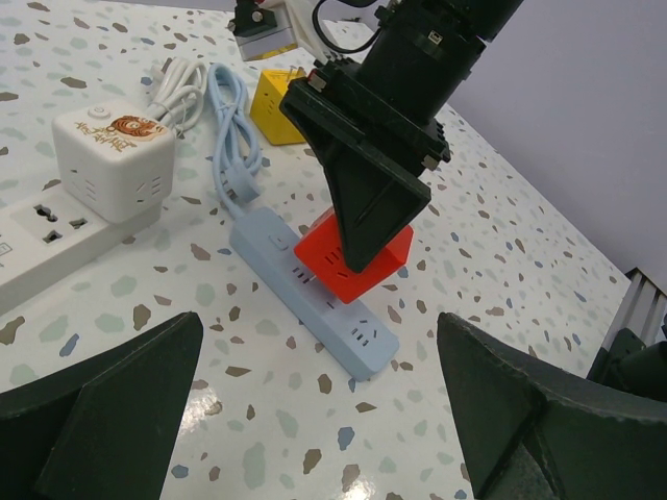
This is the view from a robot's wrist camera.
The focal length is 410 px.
Reading the image from its right edge, does the white cube at x=109, y=156 come later than the blue power strip at x=349, y=333?
Answer:
Yes.
Is a rightward sweep from the image centre the one that risks meeting the white cube at x=109, y=156?
Answer:
No.
A graduated filter darkens the photo progressively toward its bottom edge. Which of the white cube at x=109, y=156 or the blue power strip at x=349, y=333 gets darkened more?
Answer:
The blue power strip.
